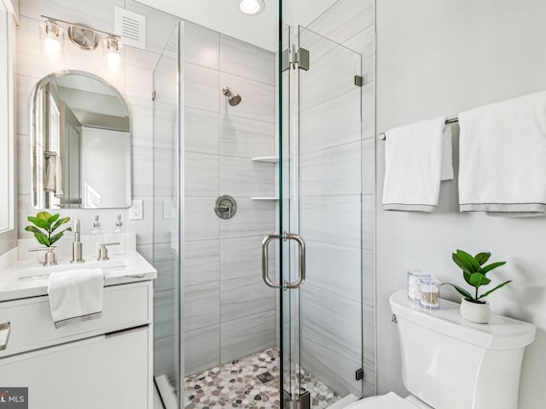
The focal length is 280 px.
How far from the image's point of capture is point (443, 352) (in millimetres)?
1027

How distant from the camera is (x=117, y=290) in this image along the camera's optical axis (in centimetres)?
122

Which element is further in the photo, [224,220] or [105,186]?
[105,186]

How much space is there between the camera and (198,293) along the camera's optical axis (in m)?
1.36

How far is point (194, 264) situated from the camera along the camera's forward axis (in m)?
1.35

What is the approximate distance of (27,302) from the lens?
1047 mm

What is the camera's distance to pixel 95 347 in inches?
46.4

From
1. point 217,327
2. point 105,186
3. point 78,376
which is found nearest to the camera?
point 78,376

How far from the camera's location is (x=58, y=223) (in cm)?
144

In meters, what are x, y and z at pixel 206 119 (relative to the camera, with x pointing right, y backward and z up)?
(-0.31, -1.31, 0.40)

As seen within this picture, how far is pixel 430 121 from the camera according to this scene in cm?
117

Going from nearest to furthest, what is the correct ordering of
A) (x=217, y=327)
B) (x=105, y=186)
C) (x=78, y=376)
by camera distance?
1. (x=78, y=376)
2. (x=217, y=327)
3. (x=105, y=186)

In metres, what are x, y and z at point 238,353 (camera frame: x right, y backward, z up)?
(-0.19, -1.54, -0.83)

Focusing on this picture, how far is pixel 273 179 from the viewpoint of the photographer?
136cm

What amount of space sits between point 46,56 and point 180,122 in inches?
37.8

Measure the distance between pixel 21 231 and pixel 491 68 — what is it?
231 centimetres

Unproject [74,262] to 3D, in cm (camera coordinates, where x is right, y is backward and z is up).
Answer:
(-105, -145, -31)

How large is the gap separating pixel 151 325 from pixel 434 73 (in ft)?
5.65

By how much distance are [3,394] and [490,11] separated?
2.23 metres

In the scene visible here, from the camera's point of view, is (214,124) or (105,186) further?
(105,186)

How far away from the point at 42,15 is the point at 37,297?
152 centimetres

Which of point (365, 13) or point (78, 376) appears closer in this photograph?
point (78, 376)

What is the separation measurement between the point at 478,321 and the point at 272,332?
950mm
